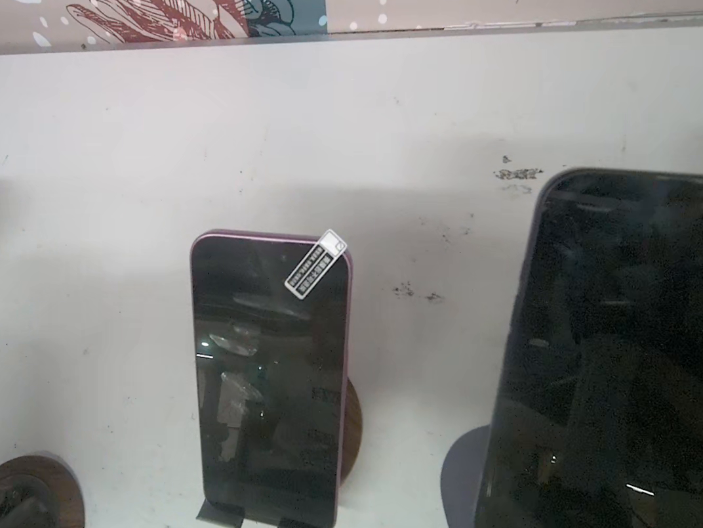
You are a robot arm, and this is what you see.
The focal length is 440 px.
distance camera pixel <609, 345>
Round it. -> Around 0.16 meters
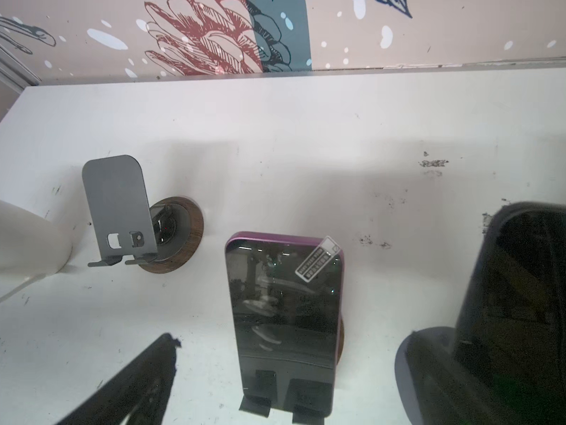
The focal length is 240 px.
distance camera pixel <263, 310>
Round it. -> Around 0.16 meters
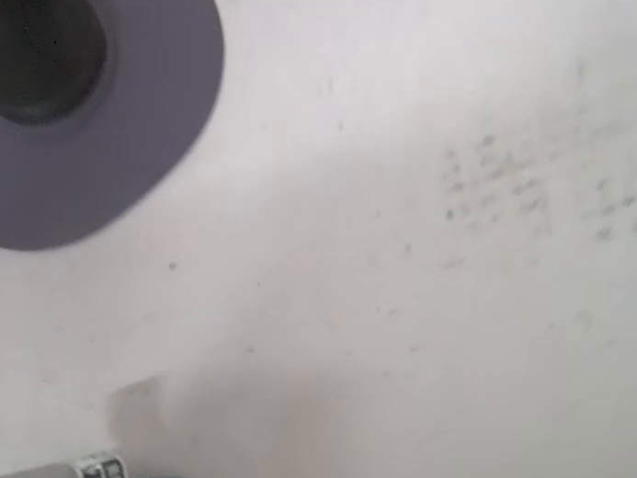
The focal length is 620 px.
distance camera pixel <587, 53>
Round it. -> Around 0.16 meters
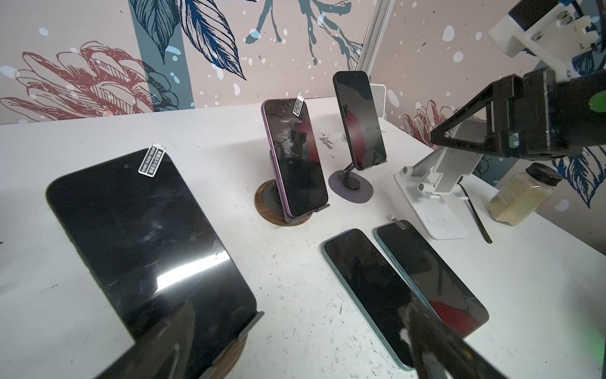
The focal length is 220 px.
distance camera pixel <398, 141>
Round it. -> Around 0.59 meters
